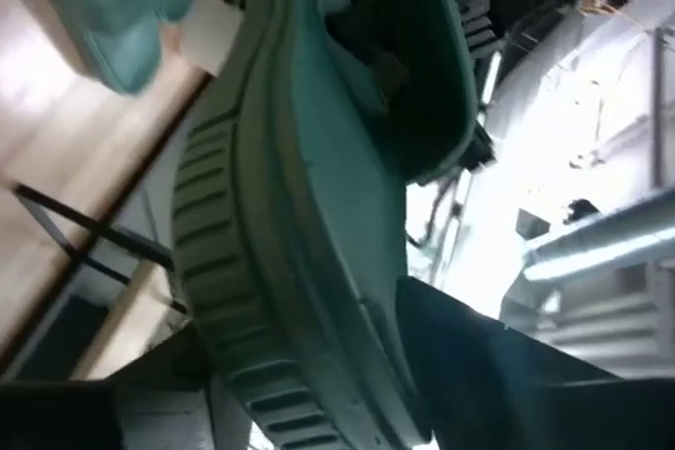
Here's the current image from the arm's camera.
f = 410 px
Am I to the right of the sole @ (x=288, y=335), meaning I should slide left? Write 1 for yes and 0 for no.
1
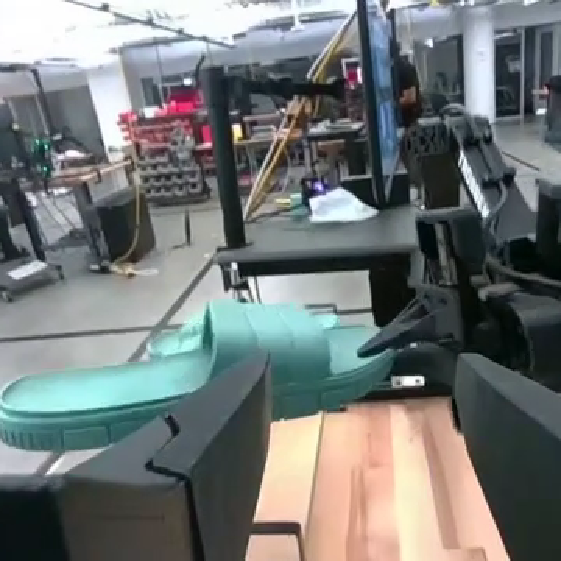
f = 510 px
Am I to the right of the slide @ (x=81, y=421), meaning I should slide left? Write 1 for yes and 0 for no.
1
